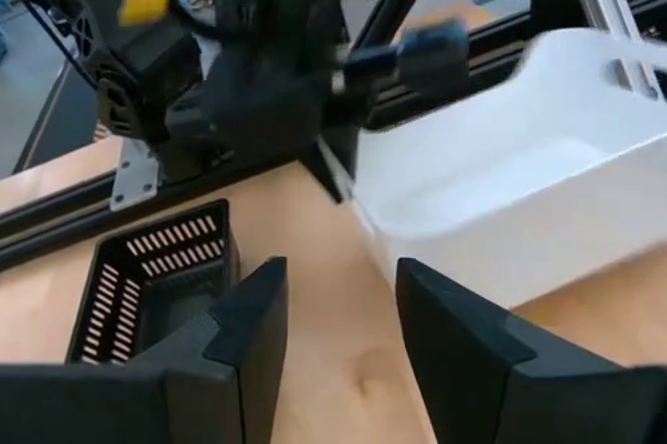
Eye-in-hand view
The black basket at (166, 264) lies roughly 28.3cm from the fingertips.
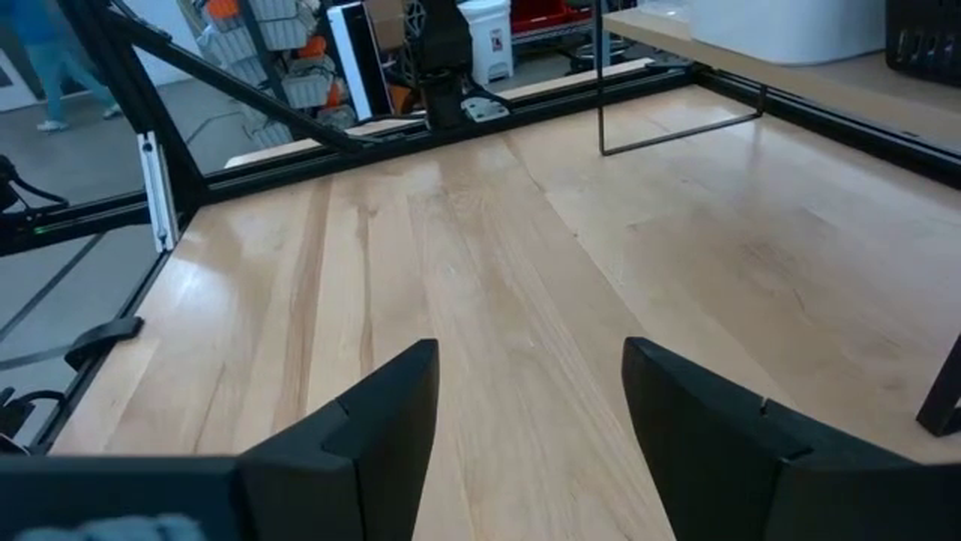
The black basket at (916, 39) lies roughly 23.0cm from the fingertips.
